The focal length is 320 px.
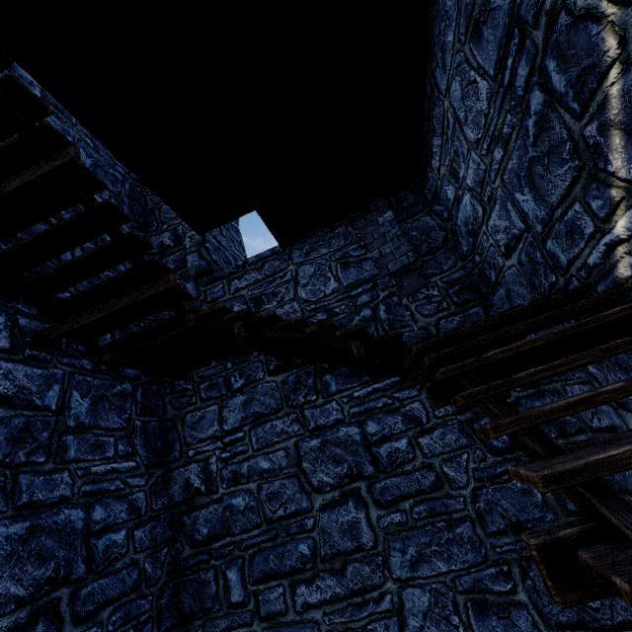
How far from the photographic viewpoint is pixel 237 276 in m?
6.42

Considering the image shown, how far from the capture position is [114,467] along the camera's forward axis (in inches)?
178

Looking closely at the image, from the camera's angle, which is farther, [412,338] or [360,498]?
[412,338]

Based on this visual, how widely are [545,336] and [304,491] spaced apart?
13.1 feet

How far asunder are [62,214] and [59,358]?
2.64m

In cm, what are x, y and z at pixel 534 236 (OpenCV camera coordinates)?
(226, -82, 327)

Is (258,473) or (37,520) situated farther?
(258,473)

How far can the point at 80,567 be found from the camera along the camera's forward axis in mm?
3660

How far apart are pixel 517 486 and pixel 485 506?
49 centimetres

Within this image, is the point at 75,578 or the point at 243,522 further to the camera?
the point at 243,522

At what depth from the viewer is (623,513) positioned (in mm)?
1003

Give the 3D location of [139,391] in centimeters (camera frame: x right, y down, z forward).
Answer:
(-308, 132, 553)

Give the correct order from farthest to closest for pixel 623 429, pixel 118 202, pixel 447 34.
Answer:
pixel 118 202, pixel 447 34, pixel 623 429

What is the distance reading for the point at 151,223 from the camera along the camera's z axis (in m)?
7.55

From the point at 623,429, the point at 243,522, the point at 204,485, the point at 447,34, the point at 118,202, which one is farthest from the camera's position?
the point at 118,202

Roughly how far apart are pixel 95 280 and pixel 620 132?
6784 millimetres

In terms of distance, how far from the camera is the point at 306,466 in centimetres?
483

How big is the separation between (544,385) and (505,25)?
3931 millimetres

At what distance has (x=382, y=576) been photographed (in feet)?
13.5

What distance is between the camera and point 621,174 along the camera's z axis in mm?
2111

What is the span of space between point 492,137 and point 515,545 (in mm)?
4761

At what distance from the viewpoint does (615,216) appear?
2275 millimetres

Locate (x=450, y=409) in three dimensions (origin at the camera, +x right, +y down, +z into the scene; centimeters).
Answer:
(195, 135, 457)
